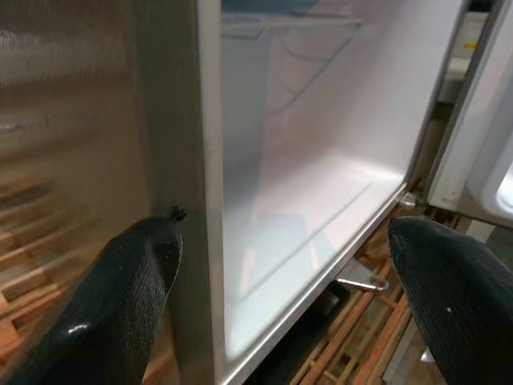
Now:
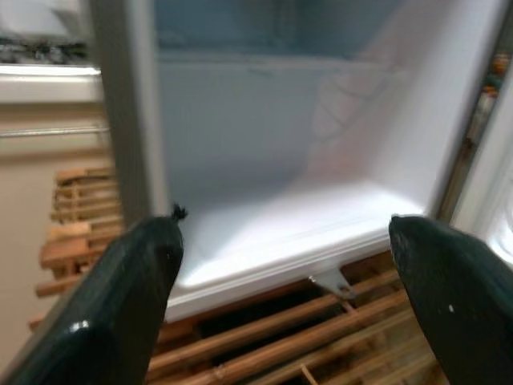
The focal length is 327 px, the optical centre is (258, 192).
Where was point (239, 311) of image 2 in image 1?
[281, 348]
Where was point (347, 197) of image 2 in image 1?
[325, 174]
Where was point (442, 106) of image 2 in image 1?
[418, 65]
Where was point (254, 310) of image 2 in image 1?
[294, 339]
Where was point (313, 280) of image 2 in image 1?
[342, 281]
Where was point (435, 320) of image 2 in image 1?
on the gripper
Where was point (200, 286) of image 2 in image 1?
[251, 346]
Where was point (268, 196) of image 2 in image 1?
[247, 193]
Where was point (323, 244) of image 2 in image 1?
[340, 238]
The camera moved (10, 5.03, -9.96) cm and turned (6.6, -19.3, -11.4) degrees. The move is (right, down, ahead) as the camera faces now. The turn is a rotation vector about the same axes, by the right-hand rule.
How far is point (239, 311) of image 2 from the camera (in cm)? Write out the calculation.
Match in image 1: (281, 348)
Lens distortion: small
With the camera's turn undone = (281, 348) rotated by (-6.6, 19.3, 11.4) degrees = (362, 424)
Disparity in x = 362 − 239 = 123 px
Pixels from centre = 362 − 258 = 104 px
Depth = (focal length × move right − pixels from centre × move ahead) ÷ disparity = (327 × 10 − 104 × (-9.96)) ÷ 123 = (3270 − (-1035.84)) ÷ 123 = 4305.84 ÷ 123 = 35.0 cm
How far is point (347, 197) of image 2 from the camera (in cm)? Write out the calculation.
Match in image 1: (325, 174)
Lens distortion: small
With the camera's turn undone = (325, 174) rotated by (-6.6, 19.3, 11.4) degrees = (452, 240)
Disparity in x = 452 − 347 = 105 px
Pixels from centre = 452 − 258 = 194 px
Depth = (focal length × move right − pixels from centre × move ahead) ÷ disparity = (327 × 10 − 194 × (-9.96)) ÷ 105 = (3270 − (-1932.24)) ÷ 105 = 5202.24 ÷ 105 = 49.5 cm
